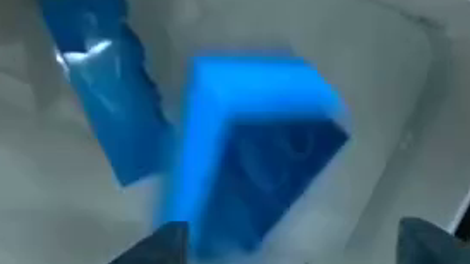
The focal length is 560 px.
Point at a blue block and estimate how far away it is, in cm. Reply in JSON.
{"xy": [84, 7], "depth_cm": 16.2}
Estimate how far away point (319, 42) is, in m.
0.227
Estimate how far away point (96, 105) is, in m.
0.173
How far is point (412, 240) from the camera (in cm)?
9.6
